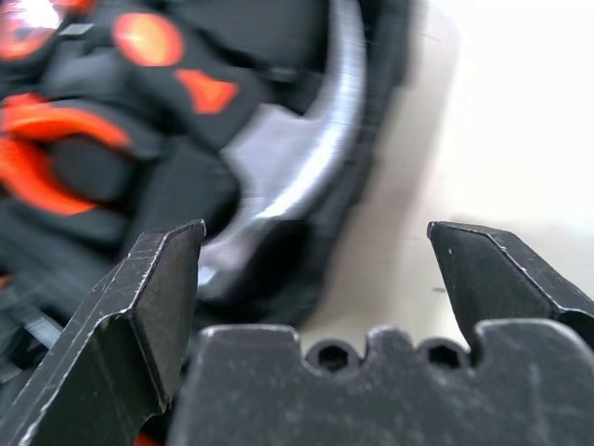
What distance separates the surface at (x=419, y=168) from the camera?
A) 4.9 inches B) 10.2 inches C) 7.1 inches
A
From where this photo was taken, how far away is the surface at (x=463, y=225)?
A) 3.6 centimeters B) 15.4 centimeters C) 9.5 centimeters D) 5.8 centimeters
C
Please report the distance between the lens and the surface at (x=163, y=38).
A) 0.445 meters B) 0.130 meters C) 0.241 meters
B
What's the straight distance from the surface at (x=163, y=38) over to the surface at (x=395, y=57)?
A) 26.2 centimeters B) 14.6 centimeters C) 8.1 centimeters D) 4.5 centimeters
C
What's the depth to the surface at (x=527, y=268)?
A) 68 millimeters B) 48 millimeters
A
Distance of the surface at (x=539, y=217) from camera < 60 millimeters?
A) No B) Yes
A
